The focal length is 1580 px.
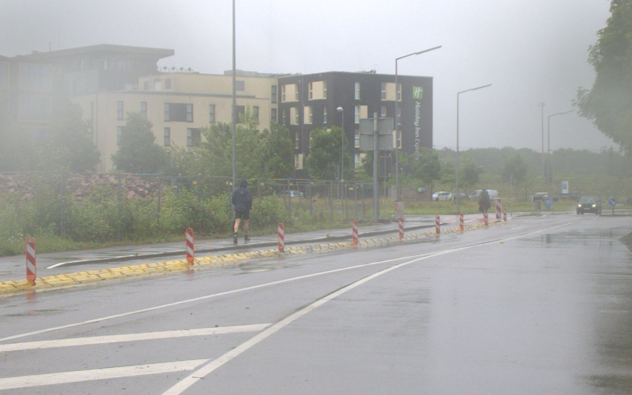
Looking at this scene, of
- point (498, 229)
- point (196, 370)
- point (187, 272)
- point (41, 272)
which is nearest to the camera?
point (196, 370)

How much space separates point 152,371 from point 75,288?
12.0 meters

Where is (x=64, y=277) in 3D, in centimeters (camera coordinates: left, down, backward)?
(393, 125, -2476)

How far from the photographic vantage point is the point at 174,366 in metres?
13.3

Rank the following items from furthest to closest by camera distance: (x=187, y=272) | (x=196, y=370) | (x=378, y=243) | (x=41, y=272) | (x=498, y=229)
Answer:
(x=498, y=229)
(x=378, y=243)
(x=187, y=272)
(x=41, y=272)
(x=196, y=370)

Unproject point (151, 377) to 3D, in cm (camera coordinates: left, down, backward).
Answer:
(131, 142, -1261)

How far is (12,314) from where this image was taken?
24632 millimetres

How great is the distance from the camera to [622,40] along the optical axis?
49.1 m

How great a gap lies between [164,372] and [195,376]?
28cm

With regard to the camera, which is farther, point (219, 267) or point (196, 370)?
point (219, 267)

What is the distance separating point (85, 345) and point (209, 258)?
17047mm

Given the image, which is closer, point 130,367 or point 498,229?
point 130,367

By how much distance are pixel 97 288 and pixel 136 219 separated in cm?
1927

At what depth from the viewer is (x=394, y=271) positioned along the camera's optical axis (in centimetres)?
2855

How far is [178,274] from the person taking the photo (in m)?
30.0

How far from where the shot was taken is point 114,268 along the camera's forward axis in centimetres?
2887

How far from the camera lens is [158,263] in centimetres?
3108

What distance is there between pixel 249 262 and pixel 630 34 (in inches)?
730

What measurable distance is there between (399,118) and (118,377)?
61647 millimetres

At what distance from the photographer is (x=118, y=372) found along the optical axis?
41.9ft

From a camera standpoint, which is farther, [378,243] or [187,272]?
[378,243]

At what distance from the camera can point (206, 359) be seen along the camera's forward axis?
13766 millimetres

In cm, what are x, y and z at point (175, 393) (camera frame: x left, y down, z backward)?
(103, 143, -1160)
